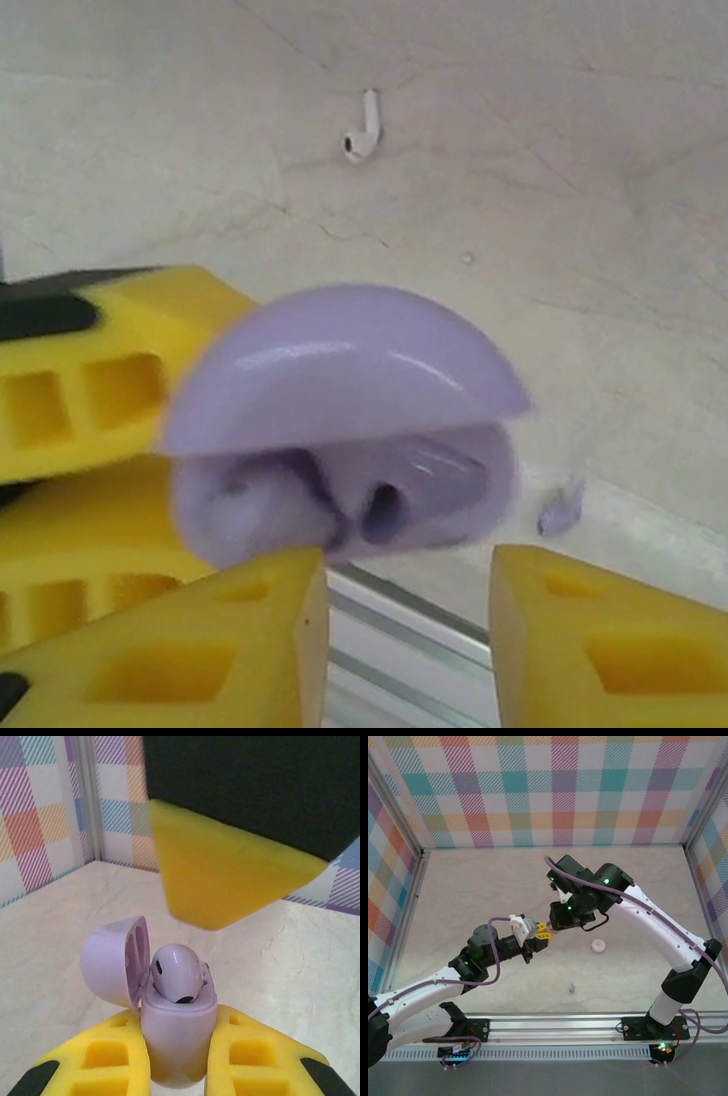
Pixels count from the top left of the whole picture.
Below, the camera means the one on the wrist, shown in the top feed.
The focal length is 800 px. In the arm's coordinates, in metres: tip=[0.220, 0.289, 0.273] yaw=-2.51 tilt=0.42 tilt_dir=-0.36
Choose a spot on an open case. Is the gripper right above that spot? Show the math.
Open case: pixel (336, 431)
Spot straight below the gripper: (434, 531)
Gap right in the image ~ -0.009 m
Gap up in the image ~ 0.019 m
Image right, in the arm's axes = (cos(yaw), sin(yaw)) = (cos(-2.51), sin(-2.51)) = (-0.807, -0.590)
Image up, in the arm's axes = (-sin(yaw), cos(yaw)) = (0.590, -0.807)
Move = gap right * image right + gap up * image up = -0.009 * (-0.807, -0.590) + 0.019 * (0.590, -0.807) = (0.018, -0.010) m
New position = tip + move = (0.220, 0.289) + (0.018, -0.010) = (0.238, 0.279) m
Length of the move = sqrt(0.018**2 + (-0.010)**2) = 0.021 m
Lined up (within 0.02 m)? 0.021 >= 0.02, so no
